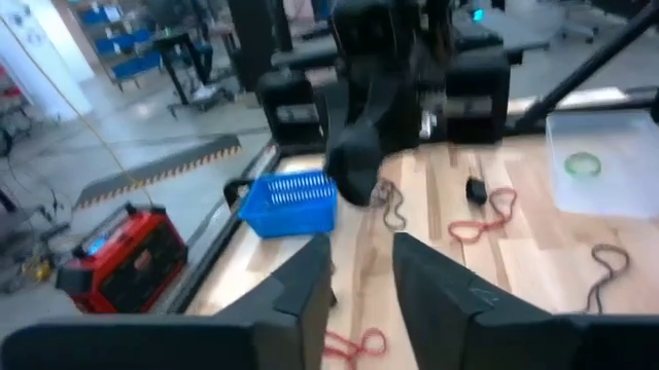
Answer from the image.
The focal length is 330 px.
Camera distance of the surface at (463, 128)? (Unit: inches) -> Depth: 9.5 in.
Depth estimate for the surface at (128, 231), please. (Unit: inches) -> I'd estimate 60.5 in.
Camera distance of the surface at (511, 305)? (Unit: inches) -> 2.4 in, roughly.
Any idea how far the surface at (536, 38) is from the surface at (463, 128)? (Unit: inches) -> Looks like 34.7 in.
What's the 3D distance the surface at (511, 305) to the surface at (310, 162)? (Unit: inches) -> roughly 26.3 in
